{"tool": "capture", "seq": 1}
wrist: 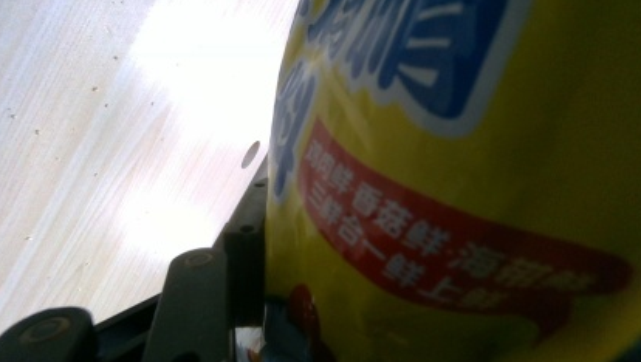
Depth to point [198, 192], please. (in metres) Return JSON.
{"value_m": 0.288}
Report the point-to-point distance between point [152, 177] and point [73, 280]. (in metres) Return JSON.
{"value_m": 0.077}
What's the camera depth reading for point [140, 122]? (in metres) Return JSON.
{"value_m": 0.195}
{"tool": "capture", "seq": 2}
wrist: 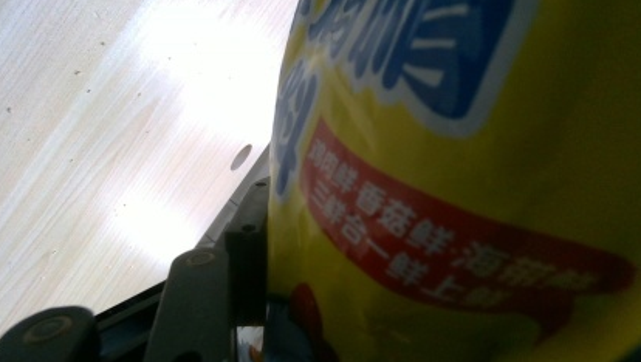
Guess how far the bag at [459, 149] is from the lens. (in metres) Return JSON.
{"value_m": 0.046}
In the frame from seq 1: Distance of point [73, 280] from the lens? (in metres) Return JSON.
{"value_m": 0.204}
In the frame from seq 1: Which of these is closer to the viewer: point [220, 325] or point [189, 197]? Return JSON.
{"value": "point [220, 325]"}
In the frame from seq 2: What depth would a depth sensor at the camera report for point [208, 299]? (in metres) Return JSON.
{"value_m": 0.066}
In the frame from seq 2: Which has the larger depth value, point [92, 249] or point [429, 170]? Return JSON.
{"value": "point [92, 249]"}
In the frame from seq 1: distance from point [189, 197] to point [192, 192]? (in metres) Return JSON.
{"value_m": 0.005}
